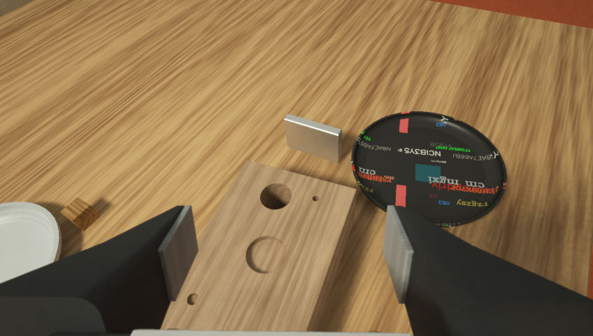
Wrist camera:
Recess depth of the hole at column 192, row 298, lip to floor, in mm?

3

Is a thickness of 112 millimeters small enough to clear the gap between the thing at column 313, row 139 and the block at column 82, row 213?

Yes

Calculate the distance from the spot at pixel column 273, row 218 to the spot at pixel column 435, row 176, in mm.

168

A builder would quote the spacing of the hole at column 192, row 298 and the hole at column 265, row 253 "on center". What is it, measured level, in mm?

55

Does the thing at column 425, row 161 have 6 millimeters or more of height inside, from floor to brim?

Yes

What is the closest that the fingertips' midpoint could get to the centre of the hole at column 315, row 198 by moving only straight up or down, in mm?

97

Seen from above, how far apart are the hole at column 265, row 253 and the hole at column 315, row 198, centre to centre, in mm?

58

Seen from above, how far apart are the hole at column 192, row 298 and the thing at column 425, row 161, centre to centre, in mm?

234

